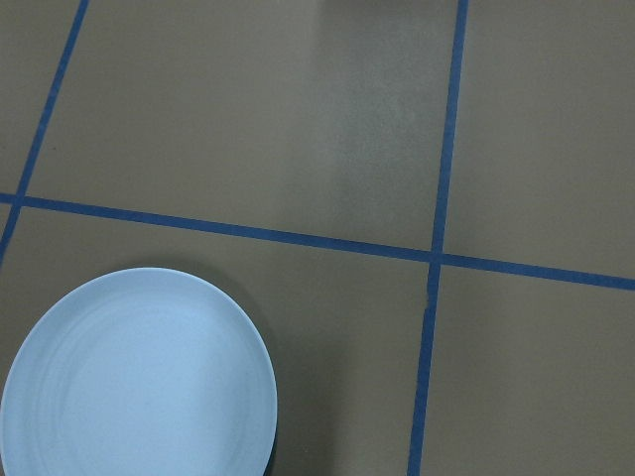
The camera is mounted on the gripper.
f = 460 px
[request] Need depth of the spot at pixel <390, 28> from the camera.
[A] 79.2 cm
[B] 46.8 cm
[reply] B
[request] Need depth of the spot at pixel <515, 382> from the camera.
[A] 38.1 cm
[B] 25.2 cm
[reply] A
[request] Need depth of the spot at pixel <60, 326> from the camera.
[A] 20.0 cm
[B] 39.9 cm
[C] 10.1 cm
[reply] B
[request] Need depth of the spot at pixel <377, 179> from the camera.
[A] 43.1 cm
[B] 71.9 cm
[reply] A
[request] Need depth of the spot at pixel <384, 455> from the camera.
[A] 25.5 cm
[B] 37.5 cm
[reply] B
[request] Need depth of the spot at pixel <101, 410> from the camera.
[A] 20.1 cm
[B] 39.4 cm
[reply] B
